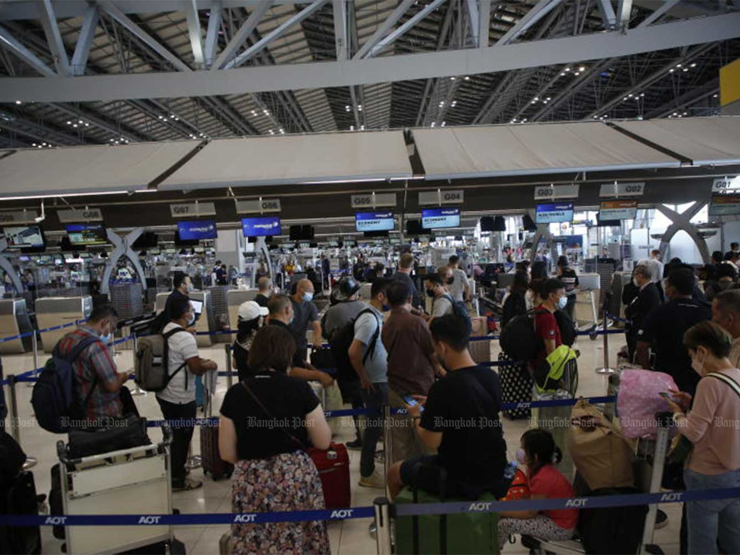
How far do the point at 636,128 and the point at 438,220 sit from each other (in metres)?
4.87

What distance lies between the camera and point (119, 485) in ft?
11.6

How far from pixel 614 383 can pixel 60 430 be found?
4.29m

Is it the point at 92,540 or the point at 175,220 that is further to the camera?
the point at 175,220

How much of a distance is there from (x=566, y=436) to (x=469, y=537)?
229 centimetres

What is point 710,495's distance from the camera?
9.56ft

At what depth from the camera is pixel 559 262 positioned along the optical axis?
1279 cm

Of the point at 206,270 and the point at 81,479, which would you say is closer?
the point at 81,479

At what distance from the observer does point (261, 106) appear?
1934 centimetres

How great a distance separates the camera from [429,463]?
300cm

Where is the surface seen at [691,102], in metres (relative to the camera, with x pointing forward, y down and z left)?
(23.36, -7.54, -13.88)

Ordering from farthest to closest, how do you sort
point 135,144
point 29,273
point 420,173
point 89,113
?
1. point 29,273
2. point 89,113
3. point 135,144
4. point 420,173

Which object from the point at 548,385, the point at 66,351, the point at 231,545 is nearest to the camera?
the point at 231,545

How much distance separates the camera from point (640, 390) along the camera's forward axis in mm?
3271

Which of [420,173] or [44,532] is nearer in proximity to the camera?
[44,532]

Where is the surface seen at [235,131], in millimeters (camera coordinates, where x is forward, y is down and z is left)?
(24852, -6636, 6111)

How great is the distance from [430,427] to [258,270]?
1949cm

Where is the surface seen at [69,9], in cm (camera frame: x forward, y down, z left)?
(1017, -496, 556)

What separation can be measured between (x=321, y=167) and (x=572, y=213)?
22.4 ft

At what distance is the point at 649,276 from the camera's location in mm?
6901

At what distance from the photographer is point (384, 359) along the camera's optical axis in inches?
189

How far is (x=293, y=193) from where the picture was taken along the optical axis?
10791 mm

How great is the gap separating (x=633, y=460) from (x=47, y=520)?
3.46 meters
